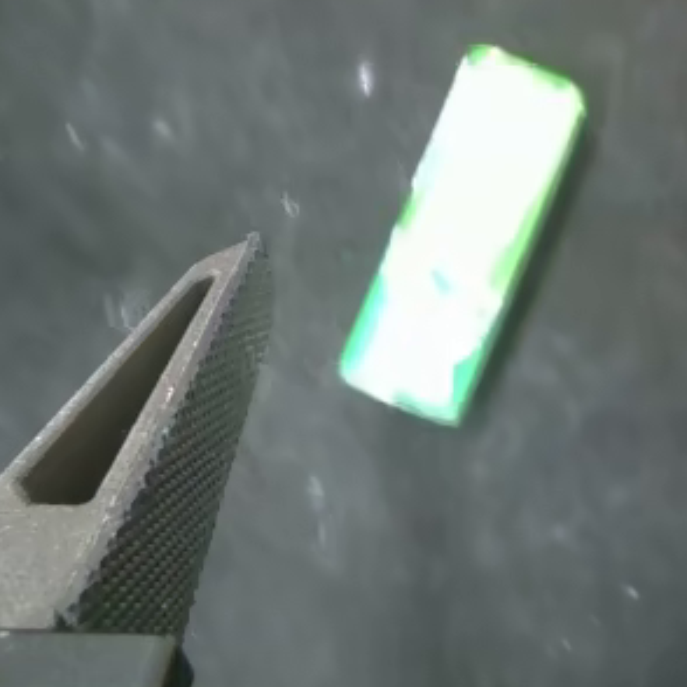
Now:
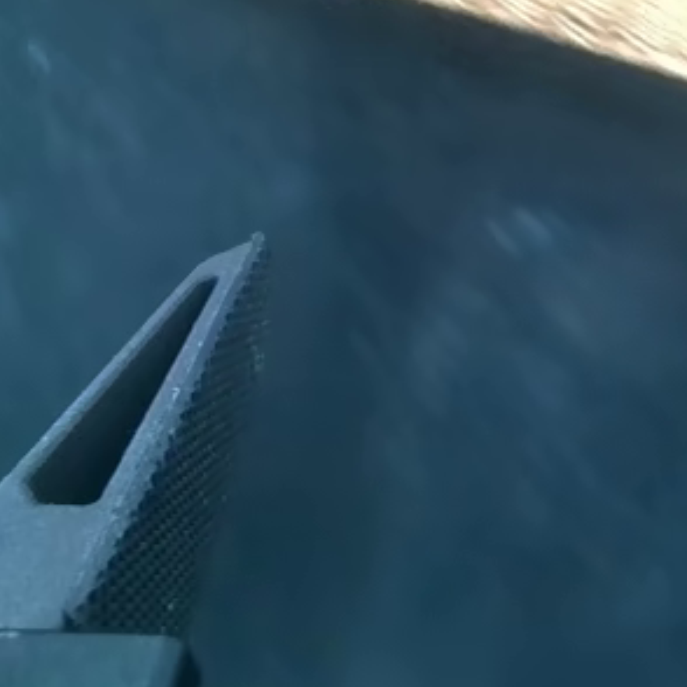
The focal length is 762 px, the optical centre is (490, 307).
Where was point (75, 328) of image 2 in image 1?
[477, 538]
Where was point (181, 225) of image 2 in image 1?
[629, 369]
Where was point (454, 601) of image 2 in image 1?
out of view
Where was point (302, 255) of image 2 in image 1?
out of view
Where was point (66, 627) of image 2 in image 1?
on the gripper
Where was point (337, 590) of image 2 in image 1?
out of view
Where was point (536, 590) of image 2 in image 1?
out of view
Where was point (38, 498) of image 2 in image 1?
on the gripper
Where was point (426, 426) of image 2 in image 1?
out of view
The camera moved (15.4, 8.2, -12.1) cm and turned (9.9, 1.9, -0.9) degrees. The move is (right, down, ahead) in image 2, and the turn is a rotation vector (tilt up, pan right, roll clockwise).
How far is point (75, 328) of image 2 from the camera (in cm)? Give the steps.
Match in image 1: (477, 538)
Lens distortion: small
Without the rotation = (477, 538) rotated by (-9.9, -1.9, 0.9) degrees = (445, 691)
Parallax in x = 445 - 75 = 370 px
Pixels from centre = 445 - 490 = -45 px
Depth = (focal length · move right - pixels from centre · move ahead) / parallax = (762 · 15.4 - (-45) · (-12.1)) / 370 = (11734.8 - 544.5) / 370 = 11190.3 / 370 = 30.2 cm
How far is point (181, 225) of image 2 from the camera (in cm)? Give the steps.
Match in image 1: (629, 369)
Lens distortion: small
Without the rotation = (629, 369) rotated by (-9.9, -1.9, 0.9) degrees = (605, 506)
Parallax in x = 605 - 181 = 424 px
Pixels from centre = 605 - 490 = 115 px
Depth = (focal length · move right - pixels from centre · move ahead) / parallax = (762 · 15.4 - 115 · (-12.1)) / 424 = (11734.8 - (-1391.5)) / 424 = 13126.3 / 424 = 31.0 cm
